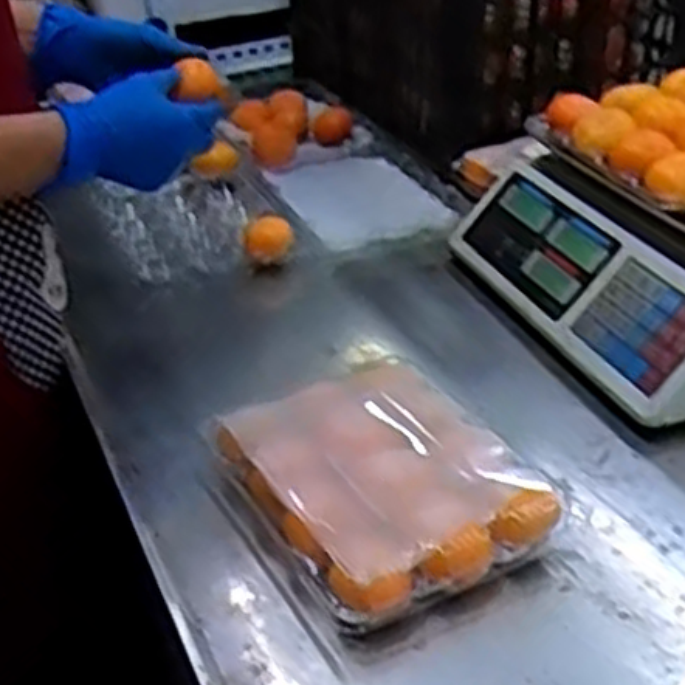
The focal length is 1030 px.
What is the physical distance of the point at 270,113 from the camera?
122.2 centimetres

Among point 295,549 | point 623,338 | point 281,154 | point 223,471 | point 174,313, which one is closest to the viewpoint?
point 295,549

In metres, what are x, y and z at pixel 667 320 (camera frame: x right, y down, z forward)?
(0.225, -0.014, 0.731)

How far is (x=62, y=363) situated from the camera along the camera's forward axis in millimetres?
859

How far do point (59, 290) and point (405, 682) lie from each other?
1.544ft

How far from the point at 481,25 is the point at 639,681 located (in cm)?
70.3

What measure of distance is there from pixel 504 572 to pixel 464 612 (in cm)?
3.3

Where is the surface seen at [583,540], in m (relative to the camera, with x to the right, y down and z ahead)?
(0.148, 0.122, 0.628)

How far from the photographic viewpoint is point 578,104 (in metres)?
0.874

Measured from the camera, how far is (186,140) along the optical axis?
0.845 m

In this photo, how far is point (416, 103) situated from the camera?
1.134 meters

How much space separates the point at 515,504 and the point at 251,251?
1.489 ft

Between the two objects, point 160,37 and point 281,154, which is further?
point 281,154

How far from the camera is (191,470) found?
702 millimetres

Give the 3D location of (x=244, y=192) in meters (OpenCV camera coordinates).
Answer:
(-0.103, -0.154, 1.090)

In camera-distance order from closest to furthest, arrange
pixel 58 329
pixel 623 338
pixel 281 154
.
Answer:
1. pixel 623 338
2. pixel 58 329
3. pixel 281 154

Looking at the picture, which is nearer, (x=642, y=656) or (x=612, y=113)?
(x=642, y=656)

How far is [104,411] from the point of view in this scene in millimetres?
814

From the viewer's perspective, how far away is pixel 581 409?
29.64 inches

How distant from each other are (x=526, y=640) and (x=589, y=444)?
0.189 meters

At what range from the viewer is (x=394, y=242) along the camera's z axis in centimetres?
100.7

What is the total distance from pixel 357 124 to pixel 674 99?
0.427m
